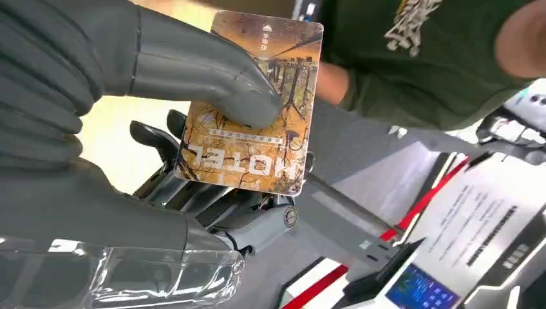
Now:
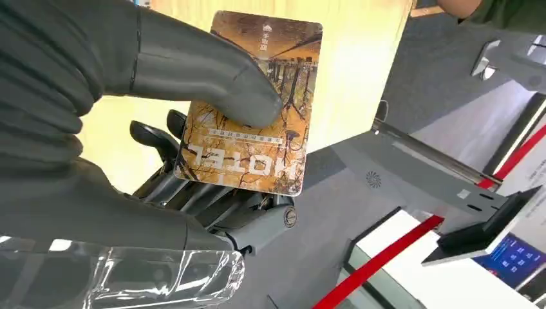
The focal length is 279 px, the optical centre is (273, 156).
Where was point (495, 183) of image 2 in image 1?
[397, 233]
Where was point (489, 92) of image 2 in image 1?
[403, 149]
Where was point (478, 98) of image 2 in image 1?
[395, 154]
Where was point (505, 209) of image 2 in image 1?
[396, 259]
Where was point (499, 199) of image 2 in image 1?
[392, 250]
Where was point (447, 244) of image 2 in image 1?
[348, 293]
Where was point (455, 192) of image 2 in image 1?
[358, 243]
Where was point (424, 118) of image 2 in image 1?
[349, 169]
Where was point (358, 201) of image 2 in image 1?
[288, 247]
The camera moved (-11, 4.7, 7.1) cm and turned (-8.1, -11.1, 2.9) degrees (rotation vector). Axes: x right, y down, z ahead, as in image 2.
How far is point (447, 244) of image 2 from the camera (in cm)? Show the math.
Match in image 1: (348, 293)
Lens distortion: small
Corrected for the turn = (348, 293) rotated by (8.1, 11.1, -2.9) degrees = (410, 250)
Disparity in x = 410 − 447 = -37 px
Pixels from centre = 410 − 273 = 137 px
Depth = (focal length × move right − pixels from centre × move ahead) / disparity = (279 × (-11) − 137 × 7.1) / (-37) = (-3069 − 972.7) / (-37) = -4041.7 / (-37) = 109.2 cm
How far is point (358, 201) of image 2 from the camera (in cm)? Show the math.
Match in image 1: (288, 247)
Lens distortion: small
Corrected for the turn = (288, 247) rotated by (8.1, 11.1, -2.9) degrees = (346, 205)
Disparity in x = 346 − 358 = -12 px
Pixels from centre = 346 − 273 = 73 px
Depth = (focal length × move right − pixels from centre × move ahead) / disparity = (279 × (-11) − 73 × 7.1) / (-12) = (-3069 − 518.3) / (-12) = -3587.3 / (-12) = 298.9 cm
